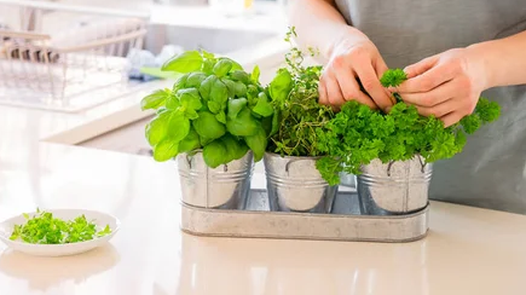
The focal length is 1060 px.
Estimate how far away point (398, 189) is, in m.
1.189
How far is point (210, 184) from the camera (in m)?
1.202
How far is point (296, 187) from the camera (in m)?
1.193
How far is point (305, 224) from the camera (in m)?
1.203
